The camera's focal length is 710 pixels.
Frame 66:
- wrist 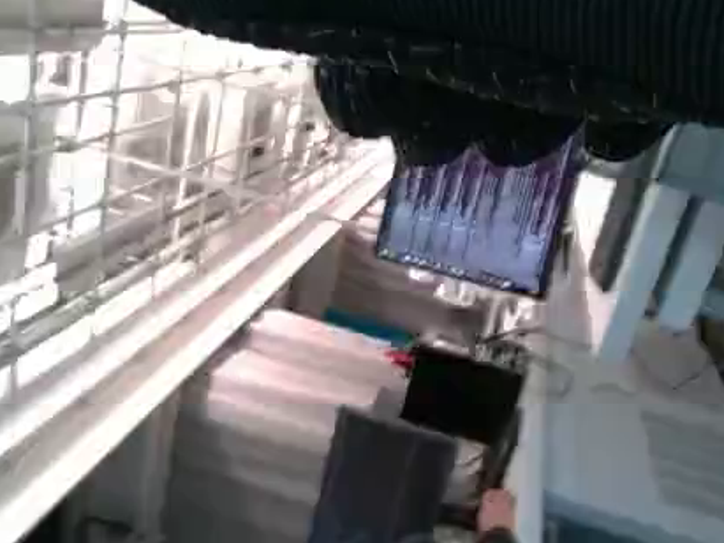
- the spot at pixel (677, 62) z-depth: 5.9 cm.
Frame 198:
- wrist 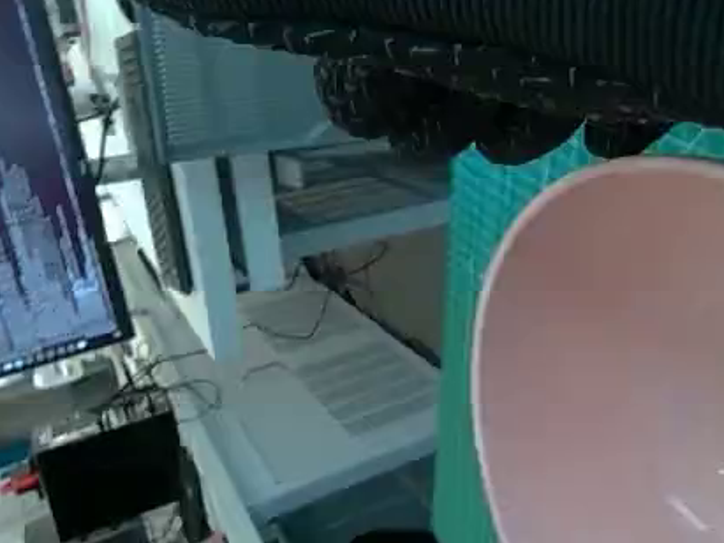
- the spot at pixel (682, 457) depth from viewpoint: 14.7 cm.
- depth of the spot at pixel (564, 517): 14.9 cm.
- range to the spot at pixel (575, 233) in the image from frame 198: 12.2 cm.
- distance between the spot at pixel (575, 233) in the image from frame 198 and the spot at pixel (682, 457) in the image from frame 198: 6.1 cm.
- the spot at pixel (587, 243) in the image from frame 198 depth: 12.3 cm.
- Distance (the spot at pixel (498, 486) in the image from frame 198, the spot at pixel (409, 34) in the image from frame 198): 10.8 cm.
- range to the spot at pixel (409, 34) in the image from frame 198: 7.1 cm.
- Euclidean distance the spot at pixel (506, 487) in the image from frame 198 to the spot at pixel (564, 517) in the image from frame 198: 1.4 cm.
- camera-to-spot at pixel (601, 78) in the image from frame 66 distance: 6.3 cm.
